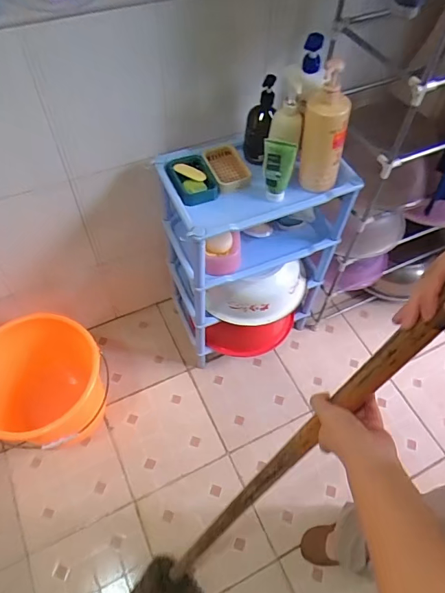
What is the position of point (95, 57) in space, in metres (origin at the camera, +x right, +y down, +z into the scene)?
(-0.264, -0.498, 0.874)

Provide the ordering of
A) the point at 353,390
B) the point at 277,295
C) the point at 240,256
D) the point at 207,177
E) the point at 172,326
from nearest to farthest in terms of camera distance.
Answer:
the point at 353,390 < the point at 207,177 < the point at 240,256 < the point at 277,295 < the point at 172,326

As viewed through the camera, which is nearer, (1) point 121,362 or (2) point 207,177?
(2) point 207,177

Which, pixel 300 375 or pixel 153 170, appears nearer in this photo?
pixel 153 170

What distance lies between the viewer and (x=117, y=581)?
42.83 inches

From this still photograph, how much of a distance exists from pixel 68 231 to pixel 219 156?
44.0 cm

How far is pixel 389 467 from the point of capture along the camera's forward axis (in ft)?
1.275

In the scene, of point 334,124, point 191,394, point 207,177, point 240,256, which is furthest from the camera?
point 191,394

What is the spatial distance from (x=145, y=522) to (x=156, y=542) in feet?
0.193

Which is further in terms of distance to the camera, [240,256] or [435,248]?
[435,248]

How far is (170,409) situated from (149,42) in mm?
991

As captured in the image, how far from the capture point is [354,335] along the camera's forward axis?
1448 millimetres

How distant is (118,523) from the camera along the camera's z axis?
1142 mm

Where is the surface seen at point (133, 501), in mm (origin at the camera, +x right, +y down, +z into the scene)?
(-248, 572, 1168)

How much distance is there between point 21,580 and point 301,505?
0.751 m

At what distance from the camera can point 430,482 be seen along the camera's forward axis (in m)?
1.210

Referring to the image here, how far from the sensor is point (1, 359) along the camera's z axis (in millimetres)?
1091

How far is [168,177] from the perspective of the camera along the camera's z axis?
911 millimetres

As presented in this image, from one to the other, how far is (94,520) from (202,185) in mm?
930

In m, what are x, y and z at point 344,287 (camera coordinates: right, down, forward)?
(0.385, -0.027, 1.322)

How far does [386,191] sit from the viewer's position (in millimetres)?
975

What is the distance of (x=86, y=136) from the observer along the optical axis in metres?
1.181

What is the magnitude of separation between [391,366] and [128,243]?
0.920 meters
